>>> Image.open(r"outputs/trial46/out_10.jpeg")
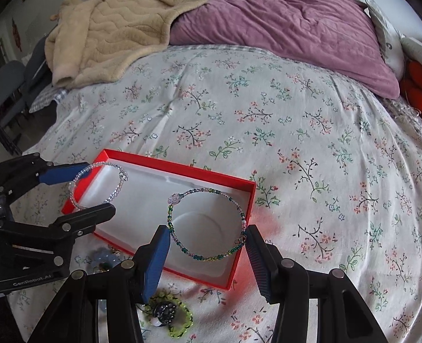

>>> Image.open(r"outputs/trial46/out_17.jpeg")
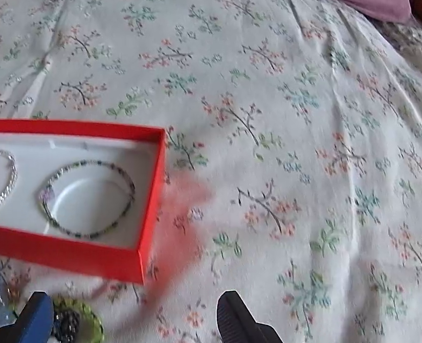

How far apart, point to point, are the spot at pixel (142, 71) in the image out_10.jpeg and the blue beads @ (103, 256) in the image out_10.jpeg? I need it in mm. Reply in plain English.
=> Straight-line distance, the spot at pixel (142, 71) in the image out_10.jpeg to the blue beads @ (103, 256) in the image out_10.jpeg: 402 millimeters.
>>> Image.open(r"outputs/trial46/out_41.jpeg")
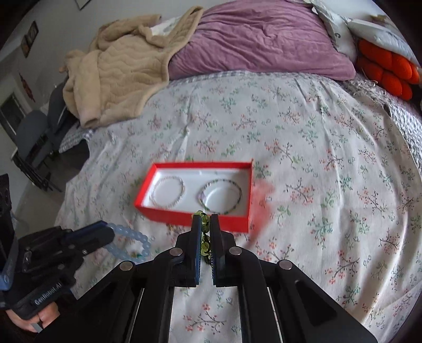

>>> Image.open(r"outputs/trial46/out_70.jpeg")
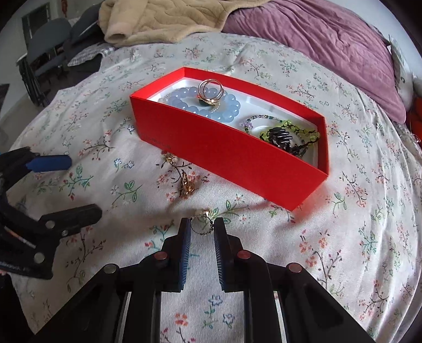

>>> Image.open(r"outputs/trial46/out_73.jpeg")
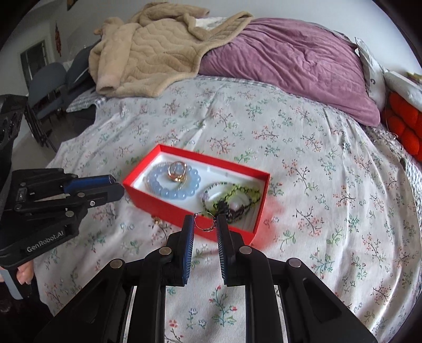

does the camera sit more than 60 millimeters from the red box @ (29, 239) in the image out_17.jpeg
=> yes
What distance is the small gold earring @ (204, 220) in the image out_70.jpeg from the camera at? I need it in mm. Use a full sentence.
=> The depth of the small gold earring @ (204, 220) in the image out_70.jpeg is 133 millimeters.
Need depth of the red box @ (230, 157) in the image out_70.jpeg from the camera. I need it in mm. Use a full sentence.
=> The depth of the red box @ (230, 157) in the image out_70.jpeg is 131 millimeters.
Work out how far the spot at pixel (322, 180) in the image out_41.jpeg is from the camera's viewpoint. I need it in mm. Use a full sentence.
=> The z-distance from the camera to the spot at pixel (322, 180) in the image out_41.jpeg is 235 millimeters.
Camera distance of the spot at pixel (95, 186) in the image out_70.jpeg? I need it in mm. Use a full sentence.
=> The spot at pixel (95, 186) in the image out_70.jpeg is at a depth of 138 millimeters.
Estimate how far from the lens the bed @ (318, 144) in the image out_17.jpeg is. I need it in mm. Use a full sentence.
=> The camera's distance to the bed @ (318, 144) in the image out_17.jpeg comes out to 281 millimeters.
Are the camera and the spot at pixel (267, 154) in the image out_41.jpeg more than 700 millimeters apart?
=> no
